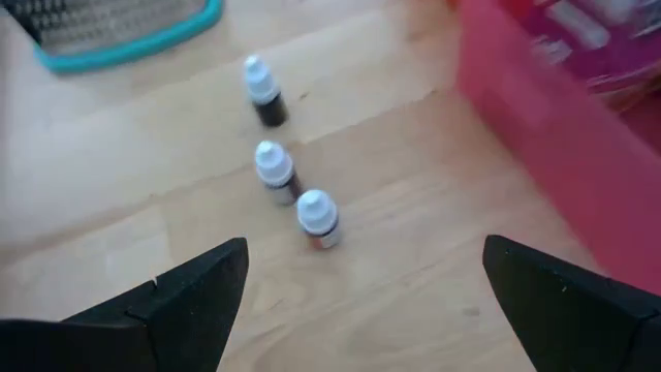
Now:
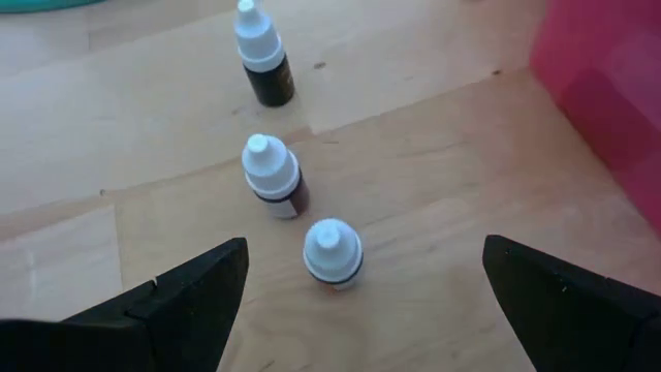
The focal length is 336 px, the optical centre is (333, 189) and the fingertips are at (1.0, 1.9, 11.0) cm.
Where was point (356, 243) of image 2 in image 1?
[330, 205]
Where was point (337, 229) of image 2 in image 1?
[317, 195]
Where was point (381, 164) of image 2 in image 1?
[352, 160]
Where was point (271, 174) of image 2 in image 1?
[274, 166]
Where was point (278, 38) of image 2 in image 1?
[274, 80]
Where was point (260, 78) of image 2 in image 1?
[262, 108]
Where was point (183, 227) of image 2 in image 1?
[211, 216]
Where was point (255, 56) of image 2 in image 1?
[259, 93]
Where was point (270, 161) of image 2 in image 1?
[273, 157]
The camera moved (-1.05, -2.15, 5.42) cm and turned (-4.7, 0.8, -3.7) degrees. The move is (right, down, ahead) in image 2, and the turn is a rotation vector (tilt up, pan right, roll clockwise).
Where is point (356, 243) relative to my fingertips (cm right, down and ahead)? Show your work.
Same point in image 1: (330, 205)
Lens distortion: small
Corrected for the turn = (330, 205) rotated by (4.7, -0.8, 3.7) degrees = (325, 177)
Shift in y = 177 - 243 = -66 px
Pixels from centre = 177 - 189 = -12 px
Depth = (focal length * move down - pixels from centre * move ahead) / shift = (336 * (-2.15) - (-12) * 5.42) / (-66) = (-722.4 - (-65.04)) / (-66) = -657.36 / (-66) = 10.0 cm
Right of the camera = (x - centre x) * depth / focal length = (356 - 333) * 10.0 / 336 = 0.7 cm
Down from the camera = (y - centre y) * depth / focal length = (243 - 189) * 10.0 / 336 = 1.6 cm
From the fingertips = (right, down, depth) - fingertips = (0.7, 1.6, 10.0) - (1.0, 1.9, 11.0) = (-0.3, -0.3, -1.0) cm
Between the fingers? yes
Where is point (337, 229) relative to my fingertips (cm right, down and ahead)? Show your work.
Same point in image 1: (317, 195)
Lens distortion: small
Corrected for the turn = (317, 195) rotated by (4.7, -0.8, 3.7) degrees = (313, 166)
Shift in y = 166 - 229 = -63 px
Pixels from centre = 166 - 189 = -23 px
Depth = (focal length * move down - pixels from centre * move ahead) / shift = (336 * (-2.15) - (-23) * 5.42) / (-63) = (-722.4 - (-124.66)) / (-63) = -597.74 / (-63) = 9.5 cm
Right of the camera = (x - centre x) * depth / focal length = (337 - 333) * 9.5 / 336 = 0.1 cm
Down from the camera = (y - centre y) * depth / focal length = (229 - 189) * 9.5 / 336 = 1.1 cm
From the fingertips = (right, down, depth) - fingertips = (0.1, 1.1, 9.5) - (1.0, 1.9, 11.0) = (-0.9, -0.8, -1.5) cm
Between the fingers? maybe
